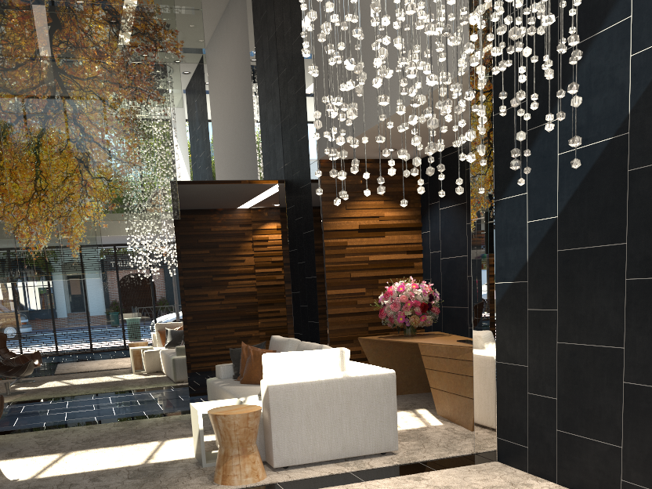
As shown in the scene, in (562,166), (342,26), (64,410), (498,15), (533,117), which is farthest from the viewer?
(64,410)

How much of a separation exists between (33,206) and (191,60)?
2.42 meters

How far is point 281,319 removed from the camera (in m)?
12.4

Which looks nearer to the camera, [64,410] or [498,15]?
[498,15]

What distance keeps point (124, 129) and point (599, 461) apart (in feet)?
20.3

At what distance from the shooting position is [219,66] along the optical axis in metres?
9.35

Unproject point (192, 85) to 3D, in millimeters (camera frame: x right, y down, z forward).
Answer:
(-1697, -1952, 9206)

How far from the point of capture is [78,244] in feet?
25.2

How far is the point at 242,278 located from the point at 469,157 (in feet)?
30.6

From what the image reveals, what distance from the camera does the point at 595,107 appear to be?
158 inches

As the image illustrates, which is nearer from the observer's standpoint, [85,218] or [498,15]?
[498,15]

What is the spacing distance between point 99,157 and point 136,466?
3.92m

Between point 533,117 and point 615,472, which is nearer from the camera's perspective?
point 615,472

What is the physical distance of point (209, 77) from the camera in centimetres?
929

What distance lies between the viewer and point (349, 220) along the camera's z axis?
8.32 meters

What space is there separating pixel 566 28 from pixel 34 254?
5.73m

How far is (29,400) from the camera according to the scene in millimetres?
8150

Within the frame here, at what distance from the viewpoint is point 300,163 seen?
8.87 meters

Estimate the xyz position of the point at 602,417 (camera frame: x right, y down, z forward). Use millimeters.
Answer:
(1598, 982, 3836)

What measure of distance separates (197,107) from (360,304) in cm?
330

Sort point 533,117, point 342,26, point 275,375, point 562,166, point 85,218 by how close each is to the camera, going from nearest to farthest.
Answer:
point 342,26, point 562,166, point 533,117, point 275,375, point 85,218

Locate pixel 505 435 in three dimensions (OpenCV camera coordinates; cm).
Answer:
(129, 134, 470)

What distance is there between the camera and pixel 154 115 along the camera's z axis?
8093mm
